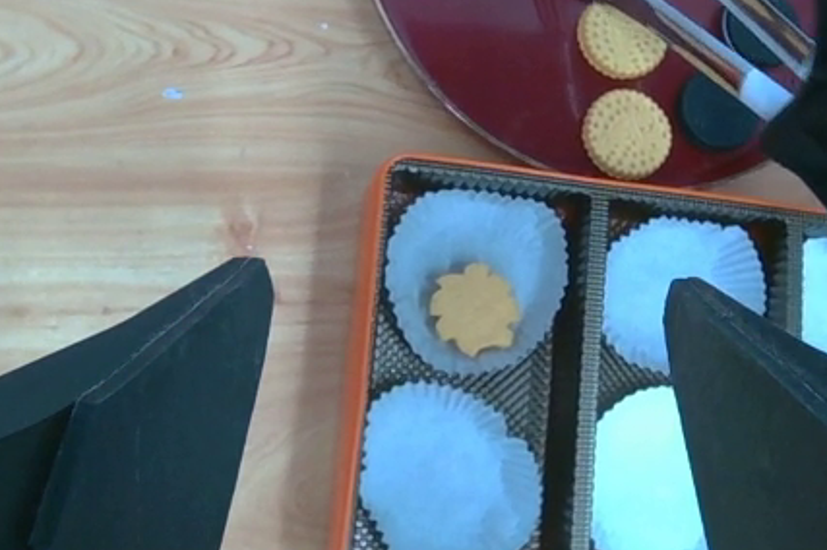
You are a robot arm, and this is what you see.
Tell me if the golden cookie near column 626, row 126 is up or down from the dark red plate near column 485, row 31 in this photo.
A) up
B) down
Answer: B
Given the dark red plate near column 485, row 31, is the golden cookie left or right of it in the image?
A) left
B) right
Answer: B
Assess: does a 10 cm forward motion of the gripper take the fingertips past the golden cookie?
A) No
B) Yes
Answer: A
